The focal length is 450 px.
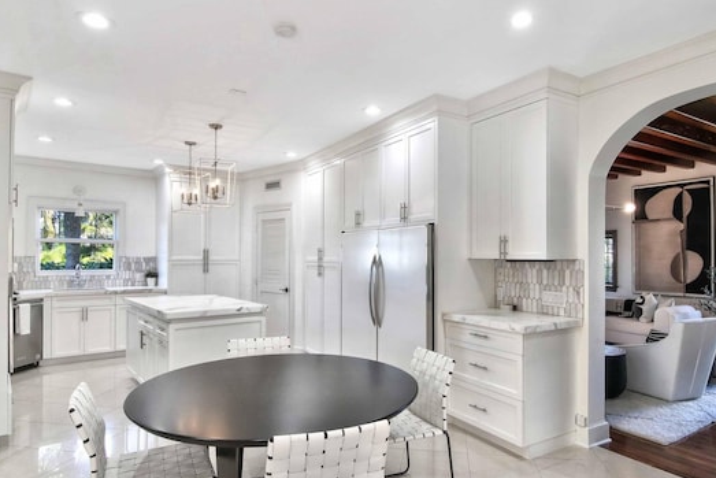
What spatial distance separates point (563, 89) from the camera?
3.15 meters

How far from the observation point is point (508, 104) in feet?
11.1

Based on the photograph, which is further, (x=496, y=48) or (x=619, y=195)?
(x=619, y=195)

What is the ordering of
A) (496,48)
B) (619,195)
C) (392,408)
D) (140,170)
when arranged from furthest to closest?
(619,195)
(140,170)
(496,48)
(392,408)

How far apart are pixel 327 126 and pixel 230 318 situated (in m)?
2.01

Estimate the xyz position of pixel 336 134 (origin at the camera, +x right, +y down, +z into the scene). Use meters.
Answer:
(-0.22, -1.07, 4.73)

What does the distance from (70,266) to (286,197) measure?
3137 mm

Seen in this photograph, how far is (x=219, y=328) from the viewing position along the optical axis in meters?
3.92

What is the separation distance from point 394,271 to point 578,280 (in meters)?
1.44

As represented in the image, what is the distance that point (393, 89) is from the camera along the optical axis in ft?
11.3

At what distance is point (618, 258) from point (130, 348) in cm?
781

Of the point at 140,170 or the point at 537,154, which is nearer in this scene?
the point at 537,154

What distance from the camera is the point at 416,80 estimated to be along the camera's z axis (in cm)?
326

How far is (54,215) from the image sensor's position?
6.33 meters

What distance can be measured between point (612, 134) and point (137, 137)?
4.53 m

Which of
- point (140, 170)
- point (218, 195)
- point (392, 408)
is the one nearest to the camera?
point (392, 408)

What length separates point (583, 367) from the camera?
3140 mm

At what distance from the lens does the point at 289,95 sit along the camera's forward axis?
3607mm

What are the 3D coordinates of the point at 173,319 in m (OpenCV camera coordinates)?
(-1.47, 0.64, 3.67)

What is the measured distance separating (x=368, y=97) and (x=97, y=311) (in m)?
4.64

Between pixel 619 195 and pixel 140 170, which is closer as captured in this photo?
pixel 140 170

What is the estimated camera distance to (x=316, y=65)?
303cm

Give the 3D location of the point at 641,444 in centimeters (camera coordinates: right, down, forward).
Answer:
(201, 145, 310)
